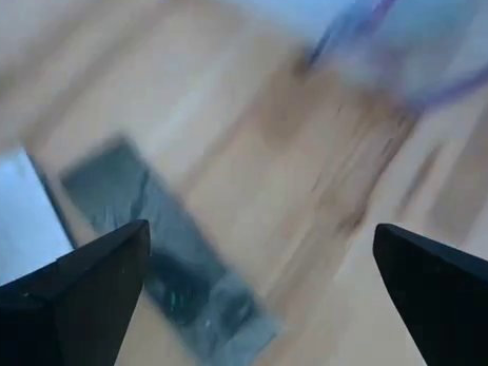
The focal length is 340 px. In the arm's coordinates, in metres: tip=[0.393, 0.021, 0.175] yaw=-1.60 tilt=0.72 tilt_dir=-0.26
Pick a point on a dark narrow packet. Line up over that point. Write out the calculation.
Dark narrow packet: at (169, 262)
Spot straight below the gripper: (193, 278)
Error right in the image ~ -0.019 m
Error up in the image ~ 0.012 m
Image right, in the arm's axes = (cos(yaw), sin(yaw)) = (cos(-1.60), sin(-1.60)) = (-0.029, -1.000)
Image up, in the arm's axes = (-sin(yaw), cos(yaw)) = (1.000, -0.029)
Move = error right * image right + error up * image up = -0.019 * (-0.029, -1.000) + 0.012 * (1.000, -0.029) = (0.013, 0.019) m
Target = tip + move = (0.393, 0.021) + (0.013, 0.019) = (0.406, 0.040) m
Distance to move = sqrt(0.013**2 + 0.019**2) = 0.023 m
Lined up before the move (within 0.02 m)? 0.023 >= 0.02, so no
